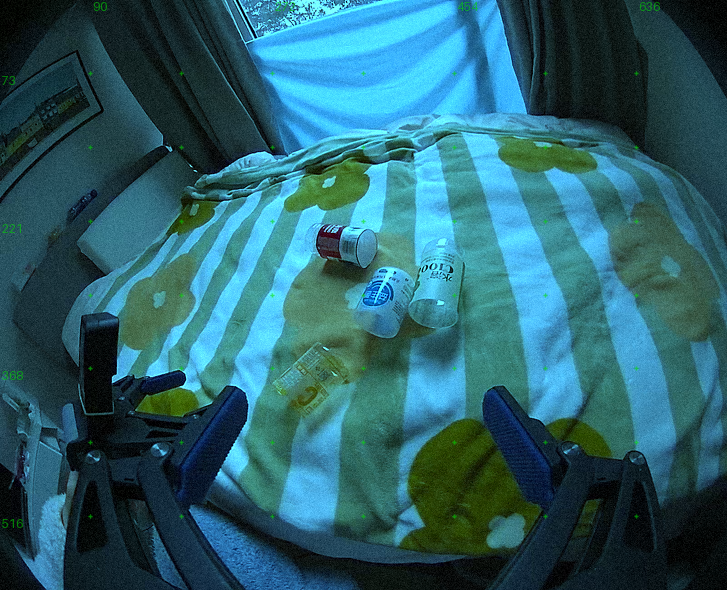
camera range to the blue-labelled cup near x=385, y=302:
33.1cm
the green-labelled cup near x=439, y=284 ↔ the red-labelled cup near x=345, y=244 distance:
19.2cm
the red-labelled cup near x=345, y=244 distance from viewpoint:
44.8cm
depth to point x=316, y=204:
65.2cm
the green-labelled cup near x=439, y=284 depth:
31.9cm
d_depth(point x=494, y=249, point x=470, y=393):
12.2cm
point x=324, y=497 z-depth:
26.4cm
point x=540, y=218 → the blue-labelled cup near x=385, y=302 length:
33.2cm
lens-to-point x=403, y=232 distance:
49.6cm
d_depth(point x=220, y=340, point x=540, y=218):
6.8cm
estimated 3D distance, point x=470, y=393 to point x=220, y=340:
42.9cm
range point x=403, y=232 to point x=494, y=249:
16.9cm
